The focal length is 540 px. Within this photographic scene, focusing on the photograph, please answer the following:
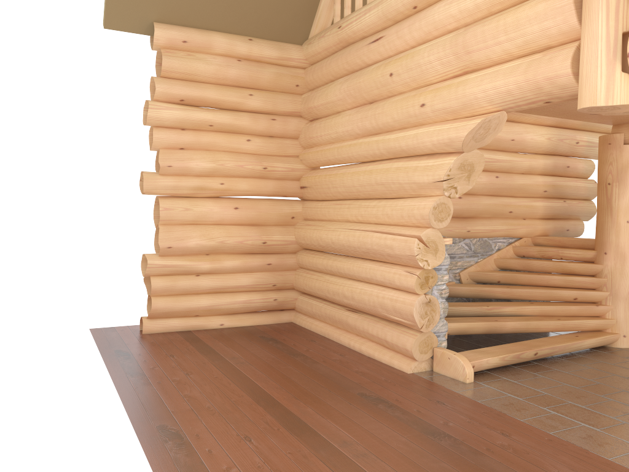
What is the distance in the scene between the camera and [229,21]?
7.95m

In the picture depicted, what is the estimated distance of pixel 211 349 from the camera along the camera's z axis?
22.9 ft

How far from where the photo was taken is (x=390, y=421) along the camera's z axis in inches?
184

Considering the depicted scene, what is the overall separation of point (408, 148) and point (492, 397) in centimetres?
280

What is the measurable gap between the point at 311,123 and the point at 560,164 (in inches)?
159

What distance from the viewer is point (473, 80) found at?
522 cm

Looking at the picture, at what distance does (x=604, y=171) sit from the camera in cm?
752

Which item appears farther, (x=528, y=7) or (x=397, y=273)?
(x=397, y=273)

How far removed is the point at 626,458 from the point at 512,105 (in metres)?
3.01

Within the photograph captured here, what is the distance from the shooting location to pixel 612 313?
7.46 metres

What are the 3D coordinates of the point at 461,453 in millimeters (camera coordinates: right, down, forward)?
(1100, 1628, 4074)

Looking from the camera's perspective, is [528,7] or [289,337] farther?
[289,337]

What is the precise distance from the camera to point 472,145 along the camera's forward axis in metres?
5.45

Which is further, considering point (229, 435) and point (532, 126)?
point (532, 126)

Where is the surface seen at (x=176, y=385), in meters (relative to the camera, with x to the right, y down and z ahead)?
(-1.40, 1.52, 5.53)

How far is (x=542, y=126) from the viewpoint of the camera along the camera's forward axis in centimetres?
857

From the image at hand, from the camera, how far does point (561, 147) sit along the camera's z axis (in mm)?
8638

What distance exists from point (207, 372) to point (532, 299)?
460 centimetres

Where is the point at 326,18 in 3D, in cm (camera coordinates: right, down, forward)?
(18, -330, 827)

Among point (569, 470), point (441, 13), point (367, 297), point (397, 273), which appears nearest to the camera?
point (569, 470)

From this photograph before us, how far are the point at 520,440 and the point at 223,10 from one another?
666 cm

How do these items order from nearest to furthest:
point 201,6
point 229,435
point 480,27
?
point 229,435 < point 480,27 < point 201,6

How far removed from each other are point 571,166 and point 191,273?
6.27m
